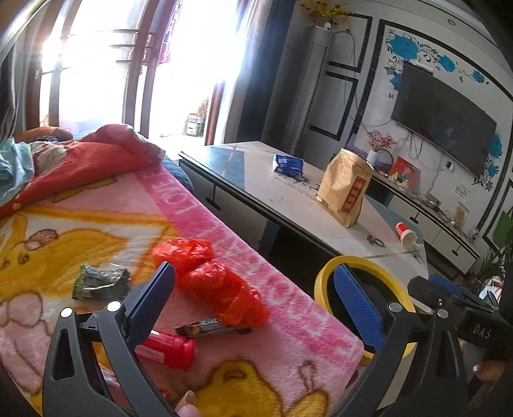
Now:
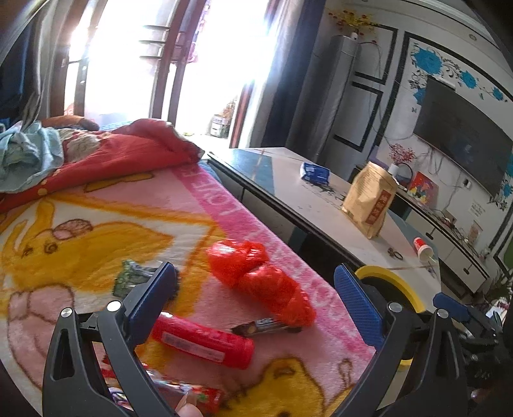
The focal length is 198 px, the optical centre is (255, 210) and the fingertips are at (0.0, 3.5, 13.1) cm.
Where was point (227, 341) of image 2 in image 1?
[165, 341]
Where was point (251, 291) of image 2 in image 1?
[193, 291]
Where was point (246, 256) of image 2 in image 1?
[189, 255]
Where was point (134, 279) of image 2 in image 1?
[88, 282]
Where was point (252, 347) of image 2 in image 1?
[193, 348]
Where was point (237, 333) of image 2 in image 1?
[181, 333]
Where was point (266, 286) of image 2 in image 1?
[207, 285]
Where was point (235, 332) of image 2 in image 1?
[180, 333]
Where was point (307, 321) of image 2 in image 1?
[257, 321]
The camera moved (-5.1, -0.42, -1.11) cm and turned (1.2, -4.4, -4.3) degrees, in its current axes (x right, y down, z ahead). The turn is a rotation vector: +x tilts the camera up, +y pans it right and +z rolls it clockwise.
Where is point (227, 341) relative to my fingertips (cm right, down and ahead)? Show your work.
In image 1: (165, 341)
Lens distortion: too large to triangulate
Estimated depth ≈ 14.6 cm
Right of the camera ≈ -2.5 cm
Down from the camera ≈ 11.5 cm
From the fingertips = (right, down, depth) − fingertips = (-2.5, 11.5, 14.6) − (0.0, 3.5, 13.1) = (-2.5, 8.0, 1.5) cm
Would the fingertips close on that exact spot? no
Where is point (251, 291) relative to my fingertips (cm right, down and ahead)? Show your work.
In image 1: (193, 291)
Lens distortion: too large to triangulate
Estimated depth ≈ 19.5 cm
Right of the camera ≈ -0.4 cm
Down from the camera ≈ 8.4 cm
From the fingertips = (right, down, depth) − fingertips = (-0.4, 8.4, 19.5) − (0.0, 3.5, 13.1) = (-0.4, 4.9, 6.4) cm
Would the fingertips close on that exact spot? no
